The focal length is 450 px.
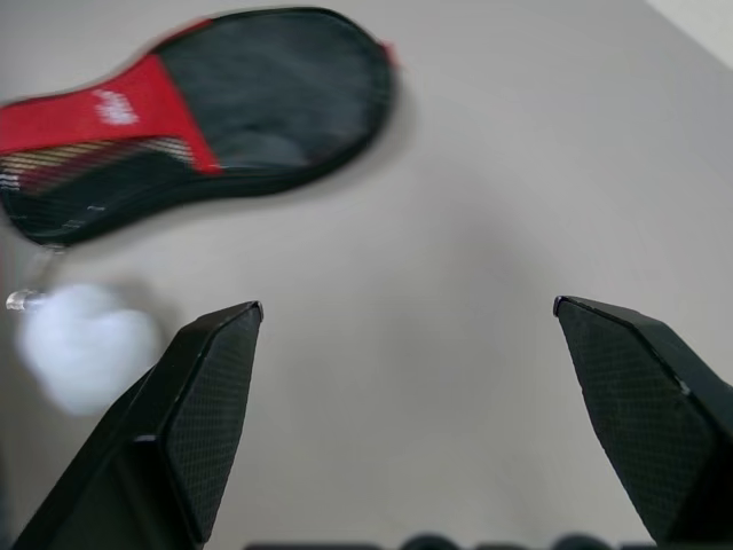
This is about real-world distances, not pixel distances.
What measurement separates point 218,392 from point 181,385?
1.1 centimetres

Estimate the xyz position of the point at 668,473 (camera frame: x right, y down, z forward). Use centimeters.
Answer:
(4.6, 3.0, 6.6)

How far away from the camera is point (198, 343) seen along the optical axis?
2.92 inches

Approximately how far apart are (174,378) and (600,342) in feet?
0.25

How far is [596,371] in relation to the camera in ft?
0.29

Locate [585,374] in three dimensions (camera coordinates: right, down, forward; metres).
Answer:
(0.046, 0.021, 0.092)

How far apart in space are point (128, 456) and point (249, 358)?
0.04 metres

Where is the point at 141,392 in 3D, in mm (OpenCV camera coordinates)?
(-32, 17, 65)

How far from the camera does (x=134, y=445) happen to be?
0.06 m

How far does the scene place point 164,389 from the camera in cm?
6.5

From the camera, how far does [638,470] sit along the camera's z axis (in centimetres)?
7.3

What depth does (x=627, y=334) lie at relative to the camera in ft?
0.25

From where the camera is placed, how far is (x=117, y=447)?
0.187 ft

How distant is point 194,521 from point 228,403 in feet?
0.07

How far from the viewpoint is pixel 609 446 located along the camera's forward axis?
3.23 inches

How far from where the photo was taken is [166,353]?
73mm
